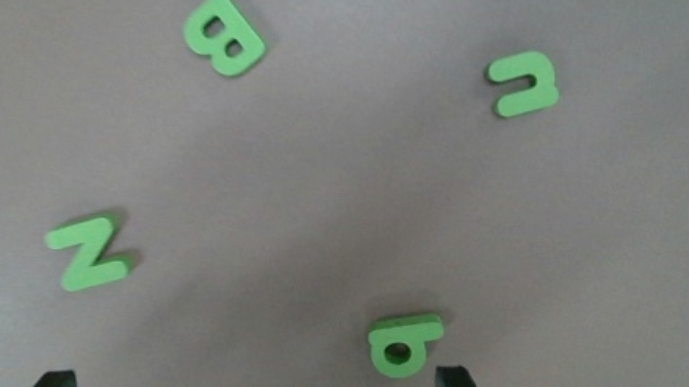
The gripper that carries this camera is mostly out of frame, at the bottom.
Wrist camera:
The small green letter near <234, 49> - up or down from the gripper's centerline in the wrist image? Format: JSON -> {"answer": "up"}
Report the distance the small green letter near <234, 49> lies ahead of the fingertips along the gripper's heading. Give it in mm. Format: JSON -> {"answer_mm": 100}
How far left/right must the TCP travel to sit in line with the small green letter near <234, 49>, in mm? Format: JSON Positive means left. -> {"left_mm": 15}
